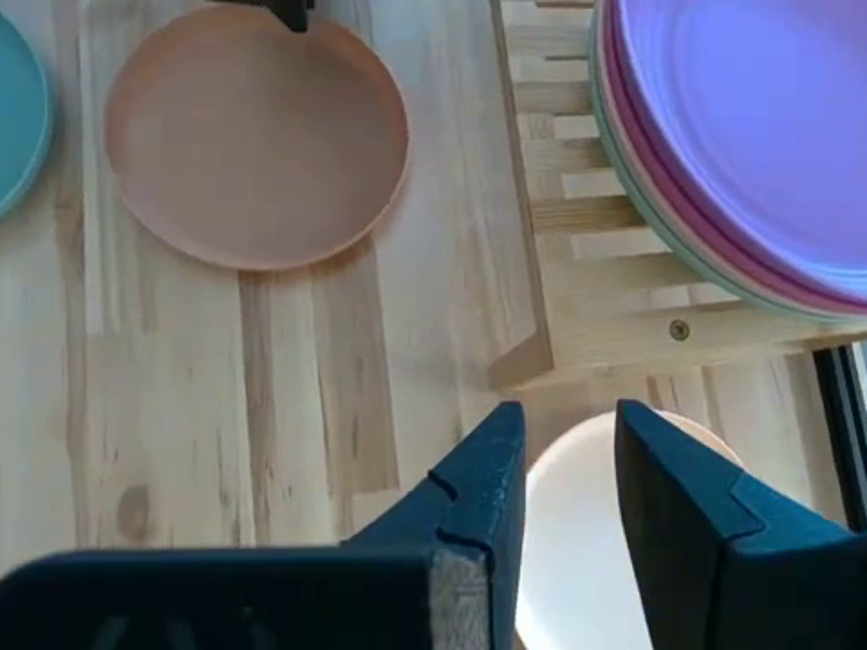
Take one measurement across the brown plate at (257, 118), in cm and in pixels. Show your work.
Physical size ≈ 19.3 cm
Opposite edges: (108, 109), (403, 170)
Size in the image = √((403 − 108)² + (170 − 109)²) = 301 px
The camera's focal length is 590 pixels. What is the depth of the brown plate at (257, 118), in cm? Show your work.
Distance from the camera = focal length × physical size ÷ size in the image = 590 × 19.3 ÷ 301 = 37.8 cm
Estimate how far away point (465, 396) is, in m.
0.394
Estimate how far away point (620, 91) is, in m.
0.200
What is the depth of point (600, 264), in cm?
24.5
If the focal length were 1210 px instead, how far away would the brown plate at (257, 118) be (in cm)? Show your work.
Distance from the camera = focal length × physical size ÷ size in the image = 1210 × 19.3 ÷ 301 = 77.6 cm
